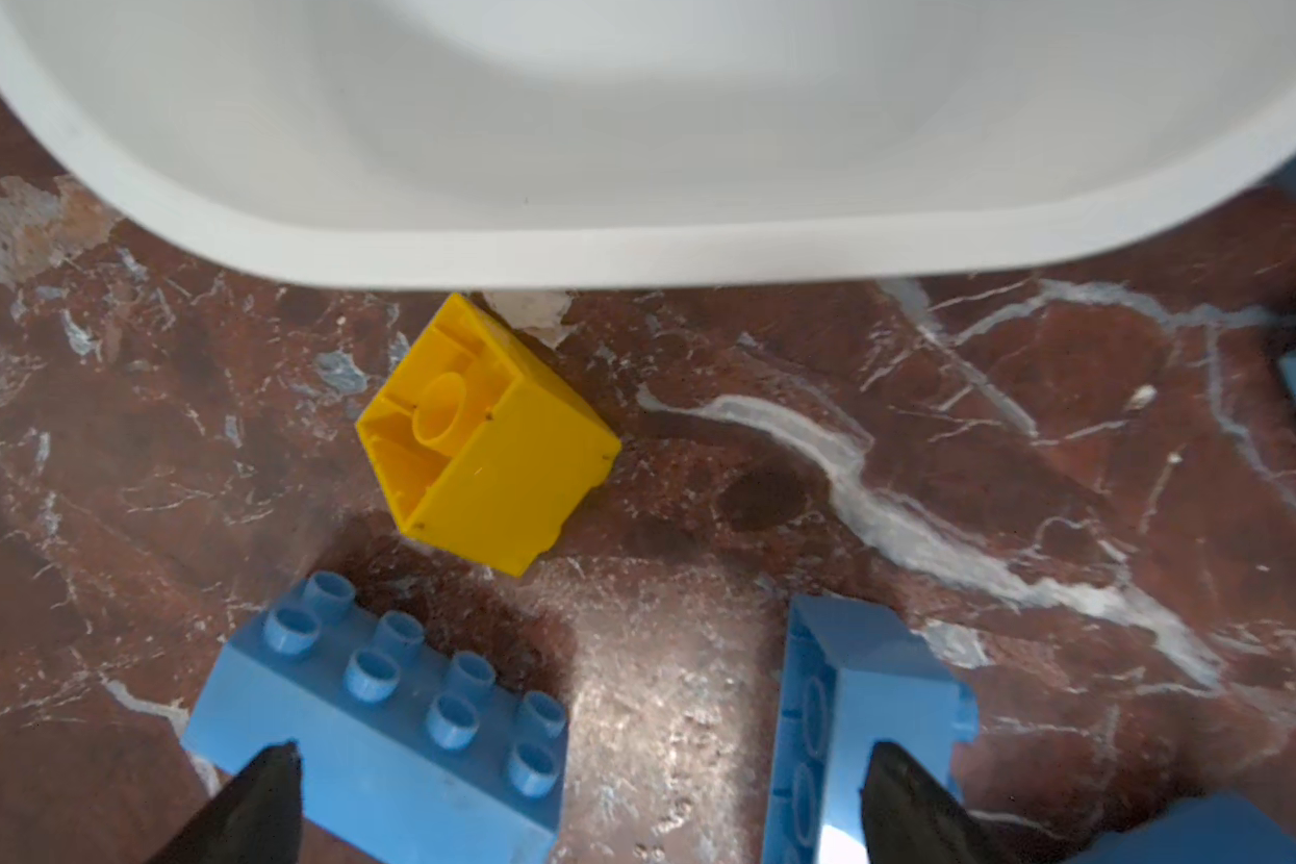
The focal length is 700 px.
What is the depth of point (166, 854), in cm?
7.3
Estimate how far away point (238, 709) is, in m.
0.118
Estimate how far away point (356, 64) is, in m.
0.132
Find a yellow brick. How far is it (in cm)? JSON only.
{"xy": [491, 451], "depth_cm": 11.4}
